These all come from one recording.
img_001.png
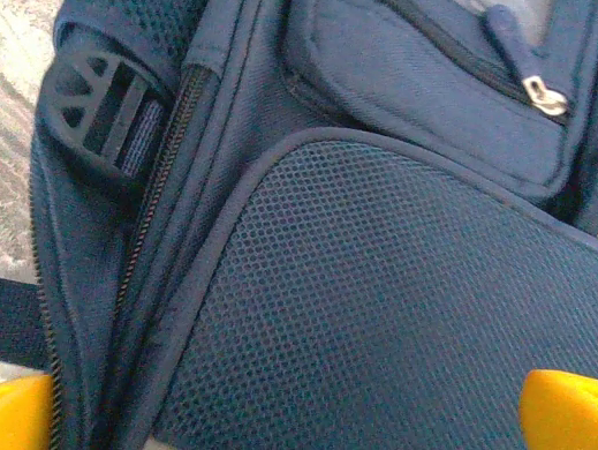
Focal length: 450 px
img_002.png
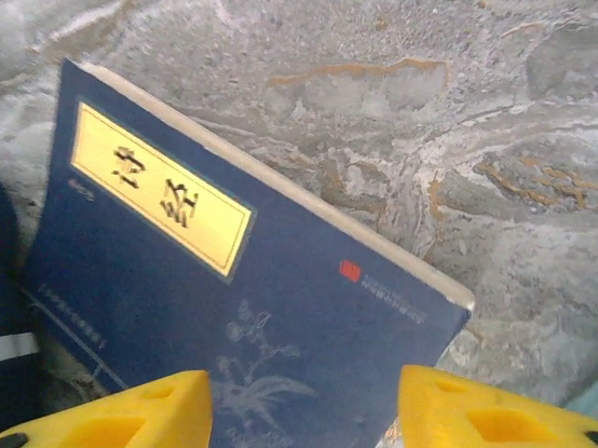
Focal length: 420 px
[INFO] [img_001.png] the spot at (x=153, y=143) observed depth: 12 centimeters
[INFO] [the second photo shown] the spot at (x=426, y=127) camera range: 15 centimeters
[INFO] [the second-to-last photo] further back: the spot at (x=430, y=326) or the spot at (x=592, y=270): the spot at (x=592, y=270)
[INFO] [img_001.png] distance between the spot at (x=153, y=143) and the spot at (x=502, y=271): 11 centimeters
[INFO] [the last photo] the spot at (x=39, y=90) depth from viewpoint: 22 centimeters
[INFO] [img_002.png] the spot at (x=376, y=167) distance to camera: 15 centimeters
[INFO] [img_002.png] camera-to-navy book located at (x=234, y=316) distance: 16 centimeters
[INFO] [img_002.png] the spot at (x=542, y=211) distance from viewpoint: 13 centimeters
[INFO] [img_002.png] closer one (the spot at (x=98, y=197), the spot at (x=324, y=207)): the spot at (x=324, y=207)
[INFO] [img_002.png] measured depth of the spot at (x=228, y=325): 16 centimeters
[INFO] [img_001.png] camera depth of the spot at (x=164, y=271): 11 centimeters
